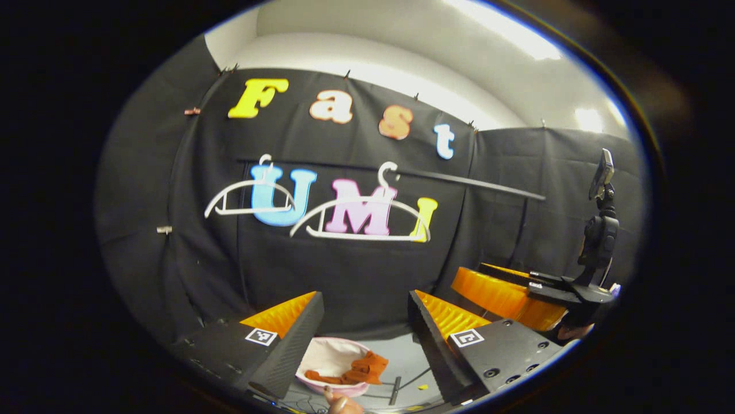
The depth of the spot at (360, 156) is 94 cm.
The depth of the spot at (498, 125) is 147 cm.
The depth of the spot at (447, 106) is 136 cm.
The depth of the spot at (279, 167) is 80 cm.
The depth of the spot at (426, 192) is 106 cm.
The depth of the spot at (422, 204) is 106 cm.
